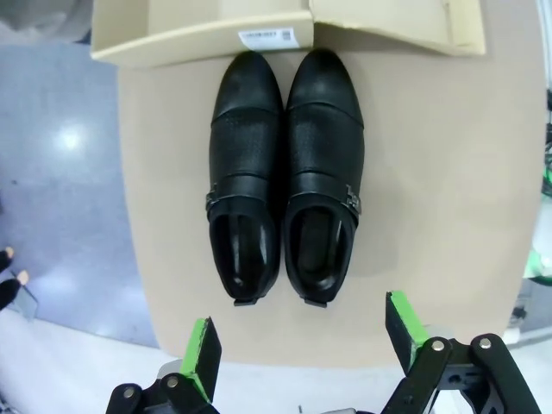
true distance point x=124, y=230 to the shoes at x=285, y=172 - 140 centimetres
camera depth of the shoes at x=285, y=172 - 32 centimetres
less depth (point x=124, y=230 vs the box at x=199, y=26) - The box at x=199, y=26
